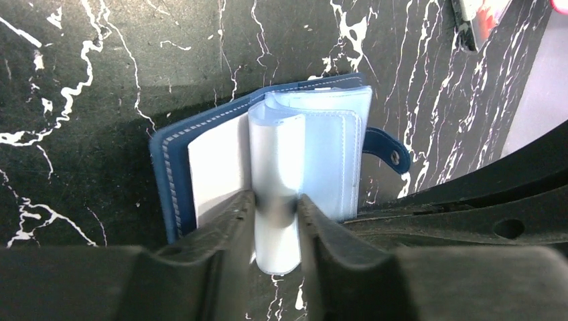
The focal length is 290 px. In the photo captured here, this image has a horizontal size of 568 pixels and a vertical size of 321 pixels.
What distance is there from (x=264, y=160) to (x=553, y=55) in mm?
620

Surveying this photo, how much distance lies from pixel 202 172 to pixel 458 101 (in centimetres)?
33.7

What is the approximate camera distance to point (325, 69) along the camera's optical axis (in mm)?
183

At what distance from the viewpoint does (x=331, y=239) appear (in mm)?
84

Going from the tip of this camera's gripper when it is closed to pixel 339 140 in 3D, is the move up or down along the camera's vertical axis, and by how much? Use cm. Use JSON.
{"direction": "up", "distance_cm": 2.8}

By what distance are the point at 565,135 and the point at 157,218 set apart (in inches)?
7.04

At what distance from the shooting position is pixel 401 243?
137mm

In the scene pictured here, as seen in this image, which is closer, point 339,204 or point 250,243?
point 250,243

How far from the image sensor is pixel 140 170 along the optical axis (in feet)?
0.425

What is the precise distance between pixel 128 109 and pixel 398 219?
0.128m

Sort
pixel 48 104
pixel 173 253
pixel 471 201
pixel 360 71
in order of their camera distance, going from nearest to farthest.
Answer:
pixel 173 253
pixel 48 104
pixel 471 201
pixel 360 71

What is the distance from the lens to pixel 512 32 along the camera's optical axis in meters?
0.375

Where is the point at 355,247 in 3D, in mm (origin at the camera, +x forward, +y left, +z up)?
(78, -21, -23)

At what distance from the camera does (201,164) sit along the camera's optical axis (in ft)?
0.362

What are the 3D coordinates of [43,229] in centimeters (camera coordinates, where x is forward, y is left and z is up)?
(11.3, 9.3, -2.6)

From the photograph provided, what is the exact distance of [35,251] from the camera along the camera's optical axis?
3.3 cm

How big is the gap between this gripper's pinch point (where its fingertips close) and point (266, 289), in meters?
0.105

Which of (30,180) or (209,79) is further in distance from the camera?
(209,79)

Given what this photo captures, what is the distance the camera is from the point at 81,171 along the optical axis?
0.377 ft

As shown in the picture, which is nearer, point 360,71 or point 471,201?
point 471,201

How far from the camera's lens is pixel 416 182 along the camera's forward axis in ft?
1.100

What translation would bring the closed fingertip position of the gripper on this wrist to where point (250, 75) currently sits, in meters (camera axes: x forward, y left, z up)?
(0.001, 0.012, 0.063)

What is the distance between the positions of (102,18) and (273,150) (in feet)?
0.262

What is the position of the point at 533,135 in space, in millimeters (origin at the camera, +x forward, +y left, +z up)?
(531, -473, 52)

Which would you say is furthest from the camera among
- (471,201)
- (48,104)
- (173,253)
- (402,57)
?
(402,57)

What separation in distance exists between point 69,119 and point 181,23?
0.058 m

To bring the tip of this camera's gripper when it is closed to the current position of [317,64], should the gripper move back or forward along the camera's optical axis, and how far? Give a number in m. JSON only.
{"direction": "forward", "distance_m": 0.027}
